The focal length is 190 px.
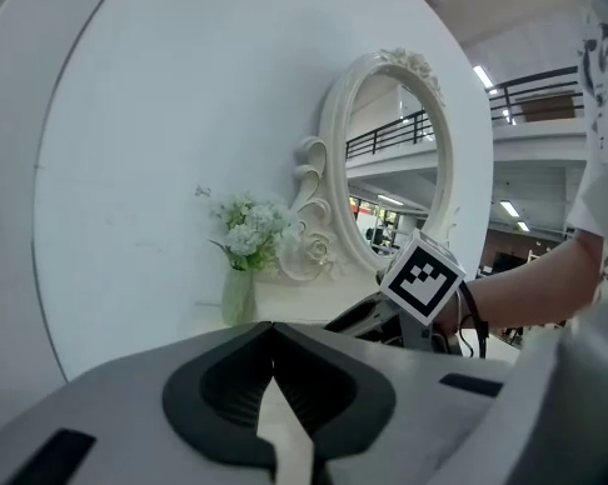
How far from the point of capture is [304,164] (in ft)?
1.30

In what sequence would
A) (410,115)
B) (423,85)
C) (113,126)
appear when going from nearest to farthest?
(113,126)
(423,85)
(410,115)

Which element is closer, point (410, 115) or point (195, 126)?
point (195, 126)

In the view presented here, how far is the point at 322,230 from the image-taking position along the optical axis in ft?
1.39

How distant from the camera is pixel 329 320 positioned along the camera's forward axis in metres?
0.32

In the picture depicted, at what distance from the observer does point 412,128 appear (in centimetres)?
352.1

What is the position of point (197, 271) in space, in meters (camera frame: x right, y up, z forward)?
(-0.238, -0.070, 0.381)

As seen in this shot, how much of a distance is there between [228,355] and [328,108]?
1.563ft

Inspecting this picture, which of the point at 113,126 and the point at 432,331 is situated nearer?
the point at 432,331

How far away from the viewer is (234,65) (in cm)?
30.2

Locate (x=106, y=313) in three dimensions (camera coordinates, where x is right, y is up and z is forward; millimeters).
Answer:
(-486, -193, 310)

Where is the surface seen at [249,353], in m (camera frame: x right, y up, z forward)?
(-0.024, -0.054, 0.081)

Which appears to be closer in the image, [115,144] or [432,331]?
[432,331]

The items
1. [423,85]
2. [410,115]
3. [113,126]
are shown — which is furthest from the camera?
[410,115]

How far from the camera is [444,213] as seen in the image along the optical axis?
23.15 inches

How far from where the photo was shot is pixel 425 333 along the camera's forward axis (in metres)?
0.18

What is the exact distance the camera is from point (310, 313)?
332mm

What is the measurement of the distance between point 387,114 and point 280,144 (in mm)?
4817

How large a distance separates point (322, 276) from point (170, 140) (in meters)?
0.46

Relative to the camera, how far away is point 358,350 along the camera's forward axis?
0.08 metres

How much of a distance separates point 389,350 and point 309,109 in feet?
1.57

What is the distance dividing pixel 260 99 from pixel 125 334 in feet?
2.23

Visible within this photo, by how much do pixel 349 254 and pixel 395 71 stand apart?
1.853 feet
